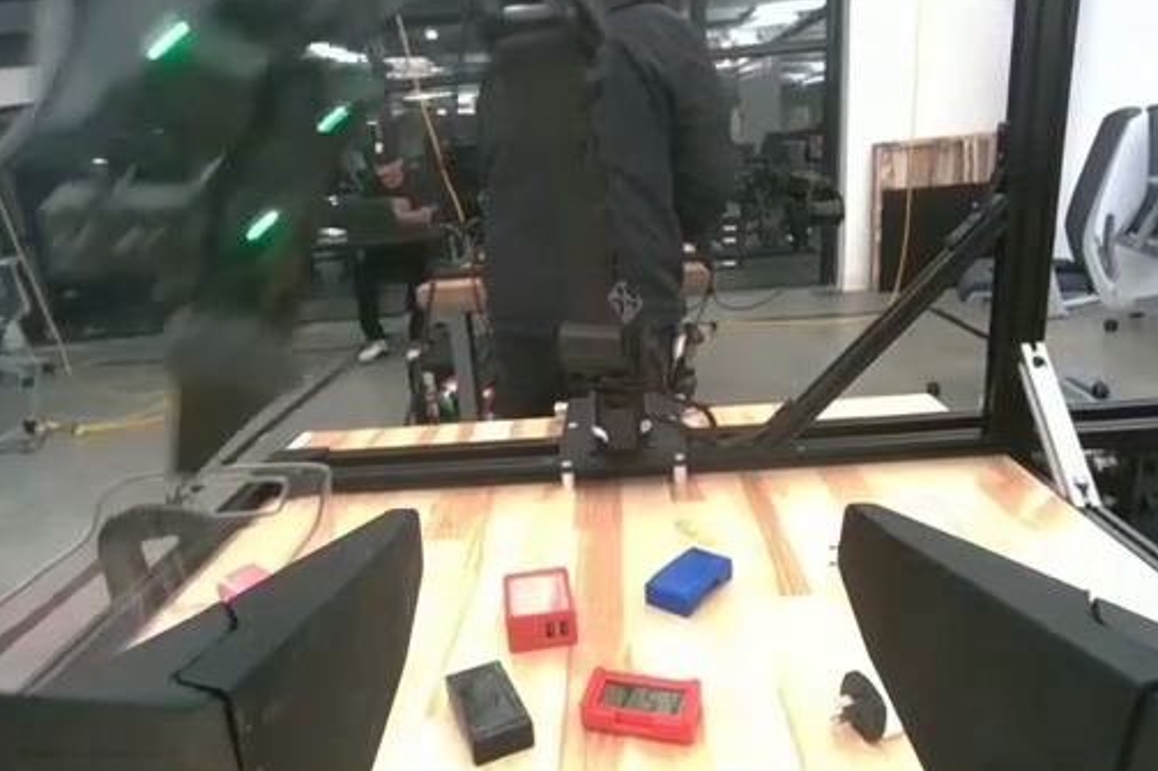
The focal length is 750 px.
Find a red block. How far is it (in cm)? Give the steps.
Pixel: (539, 613)
Opposite edges: (504, 614), (574, 604)
Size in pixels = sqrt((574 - 504)^2 + (614 - 604)^2) = 71 px
True size: about 4.7 cm
Distance from the camera = focal length * true size / size in pixels = 750 * 4.7 / 71 = 49.6 cm
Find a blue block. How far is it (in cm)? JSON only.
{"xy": [698, 571], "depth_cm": 53.5}
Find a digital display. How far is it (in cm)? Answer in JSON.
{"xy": [631, 698], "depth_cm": 41.9}
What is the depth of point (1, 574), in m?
2.464
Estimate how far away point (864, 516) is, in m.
0.101
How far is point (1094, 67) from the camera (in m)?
3.497
